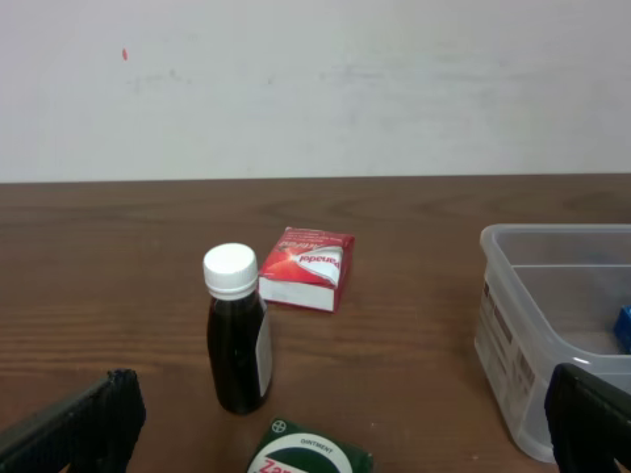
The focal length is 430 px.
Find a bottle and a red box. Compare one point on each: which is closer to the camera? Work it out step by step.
Bottle: pixel (239, 326), depth ~ 25.0 cm
Red box: pixel (306, 267), depth ~ 36.8 cm
Comparison: 25.0 < 36.8
Closer: bottle
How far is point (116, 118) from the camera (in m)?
0.553
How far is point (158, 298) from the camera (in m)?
0.384
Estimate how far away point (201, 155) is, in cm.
58.8
